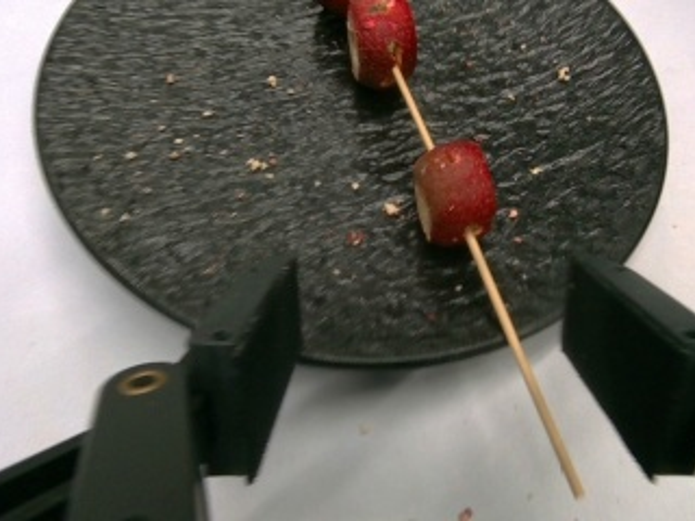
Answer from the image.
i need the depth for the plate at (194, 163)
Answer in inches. approximately 6.0in
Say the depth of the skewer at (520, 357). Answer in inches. approximately 4.4in
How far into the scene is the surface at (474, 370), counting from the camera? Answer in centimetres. approximately 13.8cm
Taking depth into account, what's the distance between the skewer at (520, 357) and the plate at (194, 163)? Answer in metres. approximately 0.112m
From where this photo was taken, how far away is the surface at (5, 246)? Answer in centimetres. approximately 15.4cm
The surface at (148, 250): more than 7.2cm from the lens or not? yep
